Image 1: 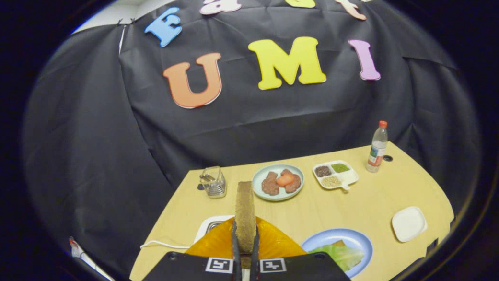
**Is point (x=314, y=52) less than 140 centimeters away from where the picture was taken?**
Yep.

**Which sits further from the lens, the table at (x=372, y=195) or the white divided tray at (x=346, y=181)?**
white divided tray

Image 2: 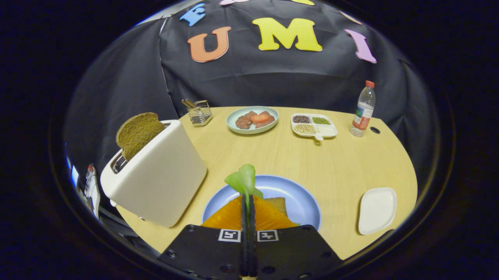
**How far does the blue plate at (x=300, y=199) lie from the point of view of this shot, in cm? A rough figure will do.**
19

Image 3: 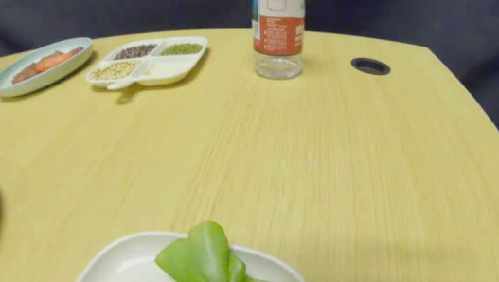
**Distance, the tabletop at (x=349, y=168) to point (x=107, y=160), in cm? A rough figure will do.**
21

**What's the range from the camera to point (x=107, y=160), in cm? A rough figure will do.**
26

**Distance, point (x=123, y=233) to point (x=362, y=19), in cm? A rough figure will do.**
69

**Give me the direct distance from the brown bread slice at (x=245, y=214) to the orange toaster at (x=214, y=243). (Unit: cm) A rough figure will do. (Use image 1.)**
4

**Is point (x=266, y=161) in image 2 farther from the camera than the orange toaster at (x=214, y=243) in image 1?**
Yep.

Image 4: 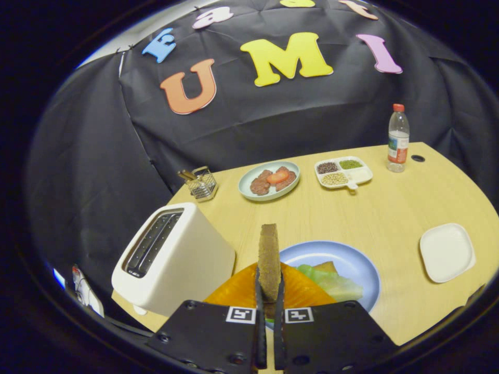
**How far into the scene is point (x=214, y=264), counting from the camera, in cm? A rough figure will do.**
24

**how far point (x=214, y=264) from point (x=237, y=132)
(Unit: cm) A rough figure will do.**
68

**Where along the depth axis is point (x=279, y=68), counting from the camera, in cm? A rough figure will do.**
54

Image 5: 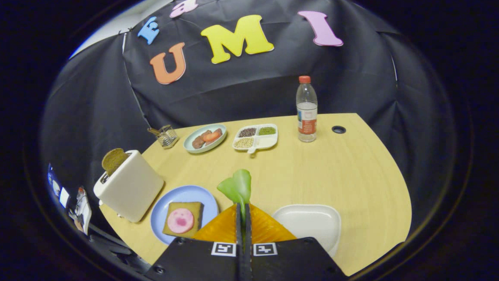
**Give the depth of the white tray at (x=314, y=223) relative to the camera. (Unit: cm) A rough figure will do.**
20

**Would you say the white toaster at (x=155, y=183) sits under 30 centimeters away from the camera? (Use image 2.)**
Yep.

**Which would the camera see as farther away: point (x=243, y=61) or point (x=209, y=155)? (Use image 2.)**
point (x=243, y=61)

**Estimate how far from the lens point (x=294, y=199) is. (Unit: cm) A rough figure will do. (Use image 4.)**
43

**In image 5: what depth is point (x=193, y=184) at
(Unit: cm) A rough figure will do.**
37

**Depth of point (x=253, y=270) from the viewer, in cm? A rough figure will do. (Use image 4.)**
12

